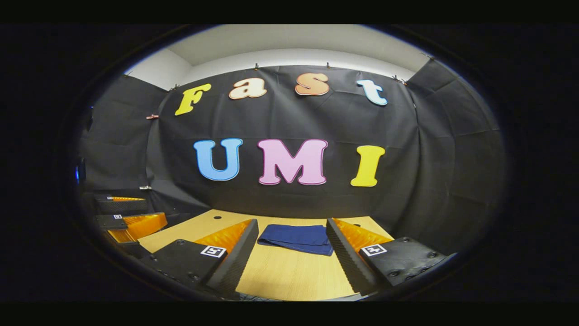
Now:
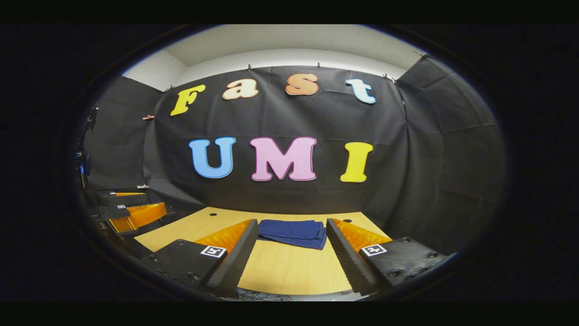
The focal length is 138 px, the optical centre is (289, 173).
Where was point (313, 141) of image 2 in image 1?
[324, 144]
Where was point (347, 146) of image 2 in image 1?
[359, 149]
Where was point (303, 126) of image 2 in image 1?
[314, 128]
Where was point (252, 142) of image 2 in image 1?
[260, 144]
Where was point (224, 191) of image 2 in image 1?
[229, 194]
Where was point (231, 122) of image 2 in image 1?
[238, 123]
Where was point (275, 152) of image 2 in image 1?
[284, 155]
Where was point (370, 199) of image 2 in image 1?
[379, 204]
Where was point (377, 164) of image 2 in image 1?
[388, 168]
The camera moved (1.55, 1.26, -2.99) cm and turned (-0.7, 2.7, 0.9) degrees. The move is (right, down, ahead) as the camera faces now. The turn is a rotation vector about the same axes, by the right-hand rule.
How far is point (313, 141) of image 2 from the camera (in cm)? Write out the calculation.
Same point in image 1: (324, 144)
Lens distortion: too large to triangulate
Depth by eye ≈ 67.9 cm
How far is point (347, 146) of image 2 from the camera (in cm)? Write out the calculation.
Same point in image 1: (359, 149)
Lens distortion: too large to triangulate
Depth by eye ≈ 67.7 cm
